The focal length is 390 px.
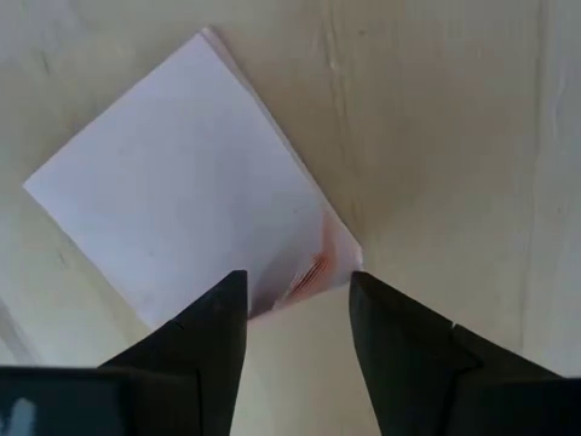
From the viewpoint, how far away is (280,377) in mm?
142

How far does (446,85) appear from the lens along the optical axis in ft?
0.306

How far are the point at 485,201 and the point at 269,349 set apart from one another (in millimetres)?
82

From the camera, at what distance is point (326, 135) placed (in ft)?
0.329

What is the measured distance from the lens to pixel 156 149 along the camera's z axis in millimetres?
104

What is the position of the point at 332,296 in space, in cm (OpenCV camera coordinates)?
(1.3, 2.4, 12.3)

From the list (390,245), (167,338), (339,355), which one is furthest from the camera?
(339,355)

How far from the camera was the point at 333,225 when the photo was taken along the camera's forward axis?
4.39 inches

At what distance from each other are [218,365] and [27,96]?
0.291ft

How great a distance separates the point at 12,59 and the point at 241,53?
0.060 m

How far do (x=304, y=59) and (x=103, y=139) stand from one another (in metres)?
0.058

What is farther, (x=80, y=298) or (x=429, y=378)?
(x=80, y=298)

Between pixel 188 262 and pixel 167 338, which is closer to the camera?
pixel 167 338

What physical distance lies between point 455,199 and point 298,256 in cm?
4.5

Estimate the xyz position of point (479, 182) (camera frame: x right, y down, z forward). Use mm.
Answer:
(48, -9, 104)

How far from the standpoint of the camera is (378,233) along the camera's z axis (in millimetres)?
112

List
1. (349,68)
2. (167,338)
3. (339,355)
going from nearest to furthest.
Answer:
(167,338) → (349,68) → (339,355)

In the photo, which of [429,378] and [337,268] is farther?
[337,268]

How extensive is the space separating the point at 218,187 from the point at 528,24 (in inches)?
3.15

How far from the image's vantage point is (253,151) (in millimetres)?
103

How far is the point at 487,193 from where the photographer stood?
105 millimetres

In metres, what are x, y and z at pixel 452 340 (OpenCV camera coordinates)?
(0.027, 0.021, 0.068)

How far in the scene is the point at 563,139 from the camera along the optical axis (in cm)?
9.8
